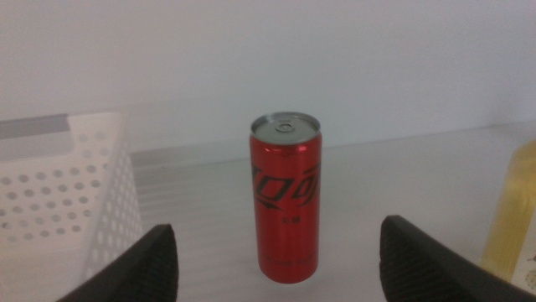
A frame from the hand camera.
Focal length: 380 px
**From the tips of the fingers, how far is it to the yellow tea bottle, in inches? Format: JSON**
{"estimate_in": 10.2}

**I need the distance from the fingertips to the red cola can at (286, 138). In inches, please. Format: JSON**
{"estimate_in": 6.5}

